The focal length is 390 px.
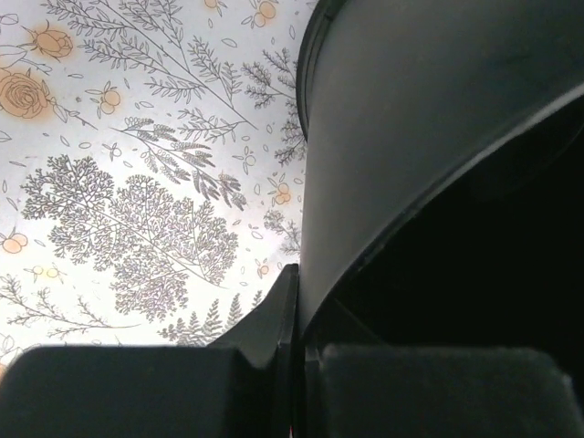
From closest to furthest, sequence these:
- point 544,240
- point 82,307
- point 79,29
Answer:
point 544,240 < point 79,29 < point 82,307

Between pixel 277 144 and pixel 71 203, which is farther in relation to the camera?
pixel 277 144

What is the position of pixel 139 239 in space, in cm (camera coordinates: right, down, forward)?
(-11.5, 1.5, 30.0)

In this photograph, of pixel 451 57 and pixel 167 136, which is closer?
pixel 451 57

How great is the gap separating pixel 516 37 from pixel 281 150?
26.4cm

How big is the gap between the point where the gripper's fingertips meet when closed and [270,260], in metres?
0.195

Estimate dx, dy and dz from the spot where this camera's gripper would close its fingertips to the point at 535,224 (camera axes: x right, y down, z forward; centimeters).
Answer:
(13.0, -1.7, 6.1)

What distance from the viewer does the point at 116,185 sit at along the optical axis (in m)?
0.286

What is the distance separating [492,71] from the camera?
6.7cm

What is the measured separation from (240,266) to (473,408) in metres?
0.309

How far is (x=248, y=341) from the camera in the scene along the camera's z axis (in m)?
0.079

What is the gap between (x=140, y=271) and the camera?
30.5 cm

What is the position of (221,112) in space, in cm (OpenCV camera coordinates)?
(-5.3, -8.1, 30.1)

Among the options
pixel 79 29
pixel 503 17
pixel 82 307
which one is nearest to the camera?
pixel 503 17

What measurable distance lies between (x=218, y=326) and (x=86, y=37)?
23.5 cm

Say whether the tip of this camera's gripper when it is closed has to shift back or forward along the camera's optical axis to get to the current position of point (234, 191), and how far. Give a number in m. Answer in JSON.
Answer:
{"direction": "forward", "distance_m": 0.169}

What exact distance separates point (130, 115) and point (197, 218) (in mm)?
88

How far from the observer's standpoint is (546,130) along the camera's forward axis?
0.669ft

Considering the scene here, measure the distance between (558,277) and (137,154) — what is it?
0.277 meters

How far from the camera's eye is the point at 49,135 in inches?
10.47

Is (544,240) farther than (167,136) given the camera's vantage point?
No

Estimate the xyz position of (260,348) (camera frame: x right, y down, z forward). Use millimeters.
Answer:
(-6, 24, 74)

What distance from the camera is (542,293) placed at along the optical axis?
195mm

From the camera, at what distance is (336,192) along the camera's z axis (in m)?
0.095

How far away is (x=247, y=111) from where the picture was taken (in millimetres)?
308

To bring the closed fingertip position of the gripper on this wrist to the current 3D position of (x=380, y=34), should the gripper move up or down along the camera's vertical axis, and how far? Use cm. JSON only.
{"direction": "up", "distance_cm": 6.9}

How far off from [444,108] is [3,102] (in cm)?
28.3
